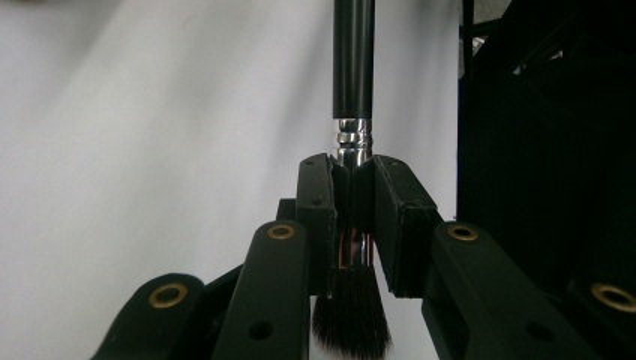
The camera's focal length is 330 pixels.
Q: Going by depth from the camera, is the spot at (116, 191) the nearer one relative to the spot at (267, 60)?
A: yes
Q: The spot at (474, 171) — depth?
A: 22.7 cm
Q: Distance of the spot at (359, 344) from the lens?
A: 8.7 cm
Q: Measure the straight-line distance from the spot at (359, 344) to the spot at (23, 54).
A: 21.1 cm
